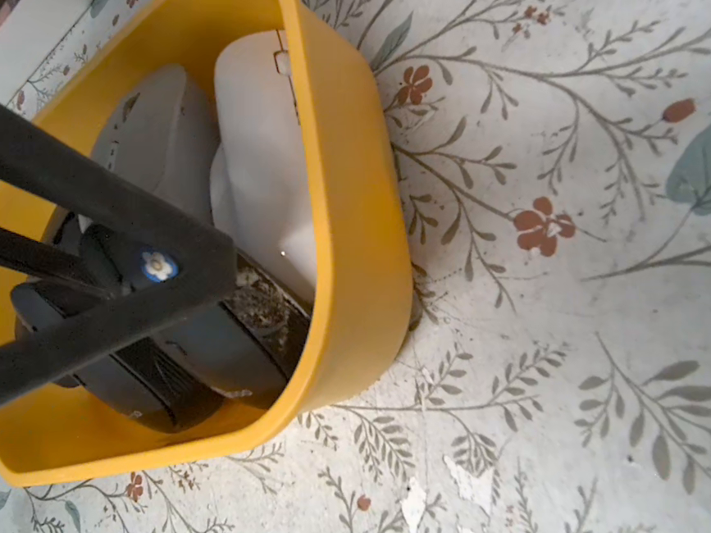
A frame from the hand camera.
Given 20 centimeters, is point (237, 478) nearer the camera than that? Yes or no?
no
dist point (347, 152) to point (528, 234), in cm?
6.7 centimeters
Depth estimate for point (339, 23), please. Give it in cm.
25.1 centimeters
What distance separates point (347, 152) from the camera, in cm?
17.7 centimeters
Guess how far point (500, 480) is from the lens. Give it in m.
0.186 meters
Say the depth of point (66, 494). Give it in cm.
36.6 centimeters
